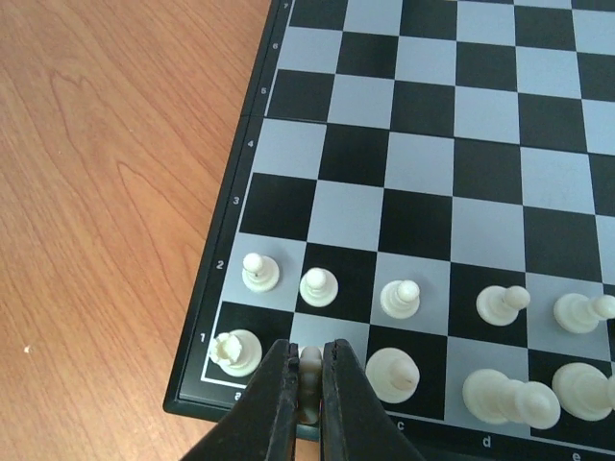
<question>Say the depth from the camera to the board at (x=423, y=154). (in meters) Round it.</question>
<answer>0.18</answer>
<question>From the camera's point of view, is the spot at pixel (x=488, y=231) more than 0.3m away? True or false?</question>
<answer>false</answer>
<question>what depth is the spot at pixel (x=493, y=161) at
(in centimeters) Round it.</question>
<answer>18</answer>
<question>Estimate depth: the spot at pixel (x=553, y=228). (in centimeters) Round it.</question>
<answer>17</answer>
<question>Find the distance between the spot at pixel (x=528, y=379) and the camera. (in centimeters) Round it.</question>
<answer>14</answer>
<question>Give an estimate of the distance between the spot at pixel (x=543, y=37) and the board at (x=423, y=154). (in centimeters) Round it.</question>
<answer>10</answer>
